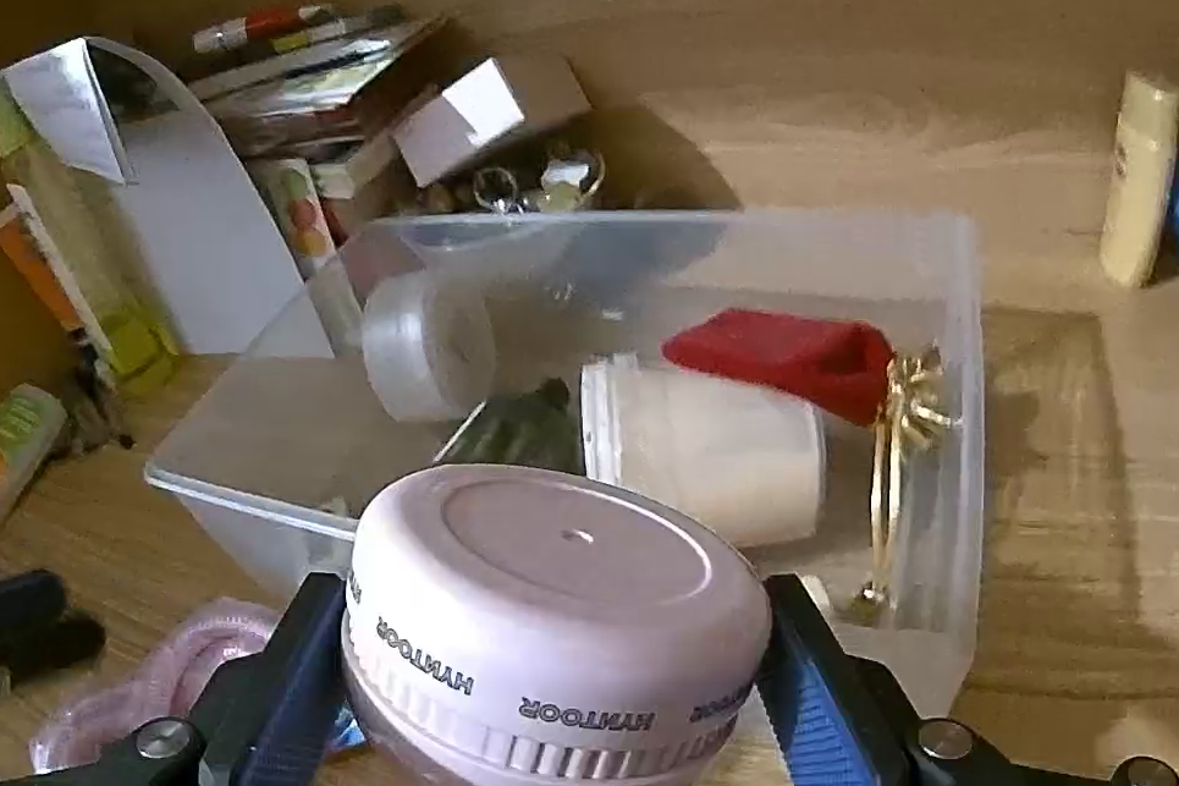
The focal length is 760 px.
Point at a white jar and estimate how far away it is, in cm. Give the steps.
Position in the image: (708, 454)
Edge pixels: (580, 427), (825, 485)
Span in pixels = sqrt((825 - 580)^2 + (485 - 427)^2) = 252 px
Physical span ≈ 7.1 cm
Distance from the camera = focal length * physical span / span in pixels = 760 * 7.1 / 252 = 21.4 cm
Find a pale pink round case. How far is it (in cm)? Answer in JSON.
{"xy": [561, 643], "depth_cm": 8.3}
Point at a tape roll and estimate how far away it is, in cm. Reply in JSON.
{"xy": [427, 344], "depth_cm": 28.5}
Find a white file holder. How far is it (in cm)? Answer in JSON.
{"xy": [207, 227], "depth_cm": 36.7}
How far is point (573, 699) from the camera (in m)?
0.082
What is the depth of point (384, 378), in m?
0.292
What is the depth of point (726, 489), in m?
0.204
